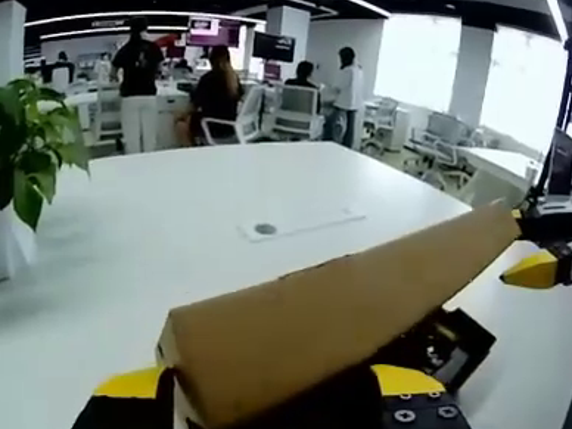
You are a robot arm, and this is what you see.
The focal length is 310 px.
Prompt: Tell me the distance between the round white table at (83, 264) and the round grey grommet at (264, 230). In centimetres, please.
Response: 32.6 cm

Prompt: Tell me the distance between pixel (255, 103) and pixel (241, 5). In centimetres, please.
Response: 485.7 cm

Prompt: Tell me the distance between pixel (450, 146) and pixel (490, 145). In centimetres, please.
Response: 94.6 cm

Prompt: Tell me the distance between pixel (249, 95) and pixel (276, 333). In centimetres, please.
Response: 282.3 cm

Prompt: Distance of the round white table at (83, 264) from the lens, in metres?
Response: 0.406 m

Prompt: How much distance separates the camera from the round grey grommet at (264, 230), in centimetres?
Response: 57.4 cm

